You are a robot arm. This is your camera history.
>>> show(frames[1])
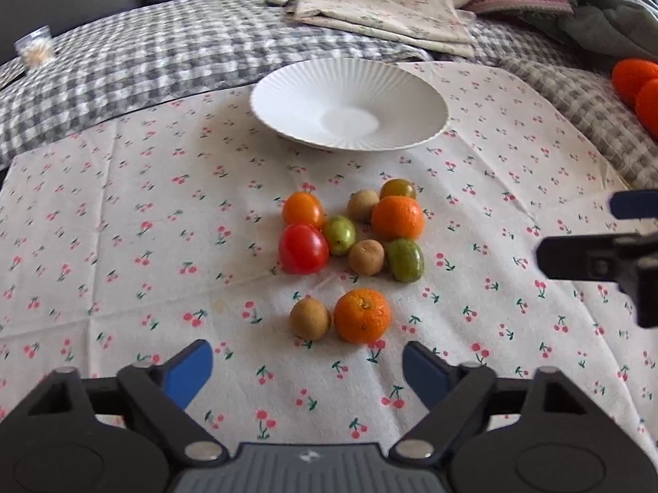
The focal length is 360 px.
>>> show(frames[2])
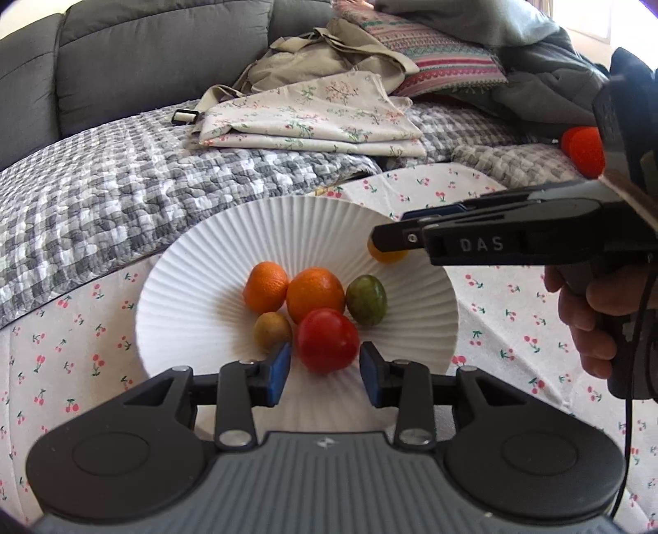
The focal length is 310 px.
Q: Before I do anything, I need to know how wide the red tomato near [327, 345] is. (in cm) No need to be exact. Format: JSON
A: {"value_cm": 4}
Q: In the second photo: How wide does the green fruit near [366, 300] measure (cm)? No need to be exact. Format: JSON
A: {"value_cm": 3}
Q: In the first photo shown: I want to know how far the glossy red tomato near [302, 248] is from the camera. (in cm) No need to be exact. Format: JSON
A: {"value_cm": 25}
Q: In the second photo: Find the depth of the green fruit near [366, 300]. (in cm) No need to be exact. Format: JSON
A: {"value_cm": 19}
